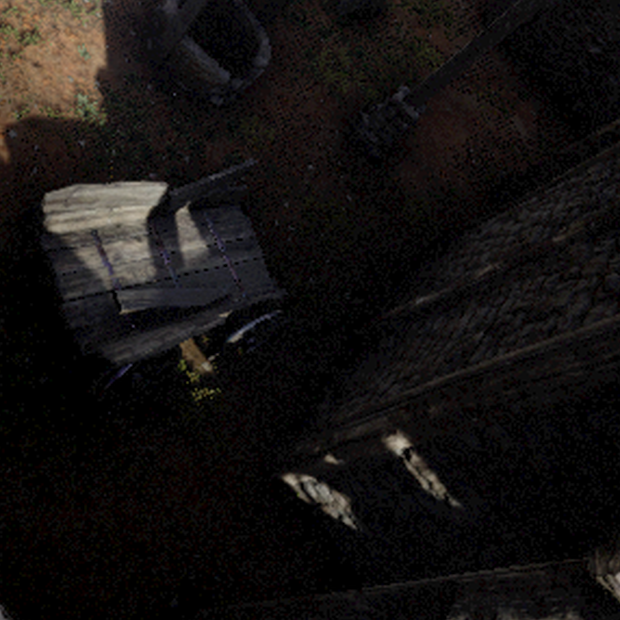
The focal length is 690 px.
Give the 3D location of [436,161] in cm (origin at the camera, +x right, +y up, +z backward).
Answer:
(239, 296, -1350)

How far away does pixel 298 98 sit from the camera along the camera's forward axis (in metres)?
12.0

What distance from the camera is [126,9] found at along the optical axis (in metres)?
10.3

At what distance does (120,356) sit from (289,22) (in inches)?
326

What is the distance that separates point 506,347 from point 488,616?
9.21ft

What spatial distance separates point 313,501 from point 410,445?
1957 mm

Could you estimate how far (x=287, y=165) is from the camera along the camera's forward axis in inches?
445

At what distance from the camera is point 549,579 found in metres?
4.56

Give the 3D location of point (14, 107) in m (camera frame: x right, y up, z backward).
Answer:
(-3.99, 2.73, -8.61)

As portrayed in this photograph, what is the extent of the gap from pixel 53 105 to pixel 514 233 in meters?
6.65

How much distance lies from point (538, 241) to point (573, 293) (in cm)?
176

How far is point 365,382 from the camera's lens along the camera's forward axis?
911 centimetres

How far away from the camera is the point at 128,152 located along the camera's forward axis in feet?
30.9

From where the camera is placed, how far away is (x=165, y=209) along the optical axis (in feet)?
27.3

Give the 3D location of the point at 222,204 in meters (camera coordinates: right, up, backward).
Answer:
(-1.22, 1.48, -9.27)

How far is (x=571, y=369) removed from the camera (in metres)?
6.11

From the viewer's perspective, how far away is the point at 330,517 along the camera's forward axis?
8955 mm

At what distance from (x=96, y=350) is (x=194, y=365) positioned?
86.1 inches
